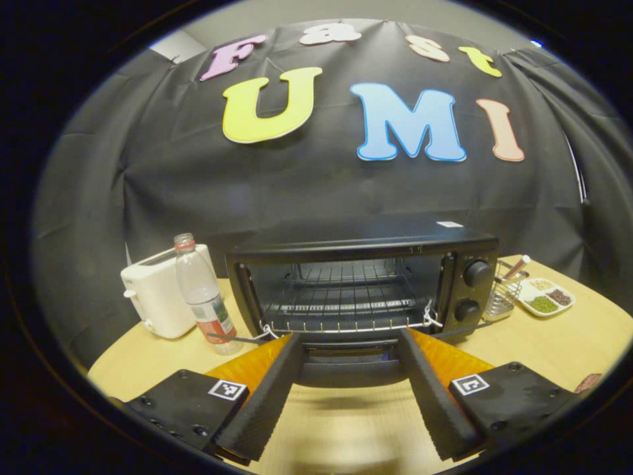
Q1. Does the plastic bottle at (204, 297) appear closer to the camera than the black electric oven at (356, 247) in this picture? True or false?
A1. False.

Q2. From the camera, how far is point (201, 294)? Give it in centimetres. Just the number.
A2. 27.5

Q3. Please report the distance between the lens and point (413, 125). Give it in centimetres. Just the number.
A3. 50.6

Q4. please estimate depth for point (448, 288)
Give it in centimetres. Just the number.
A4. 22.3

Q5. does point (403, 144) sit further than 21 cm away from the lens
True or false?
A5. True.

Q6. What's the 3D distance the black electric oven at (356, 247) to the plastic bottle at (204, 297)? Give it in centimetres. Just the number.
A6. 23.9

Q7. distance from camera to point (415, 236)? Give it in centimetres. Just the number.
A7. 23.5

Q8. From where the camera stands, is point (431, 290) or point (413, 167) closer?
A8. point (431, 290)

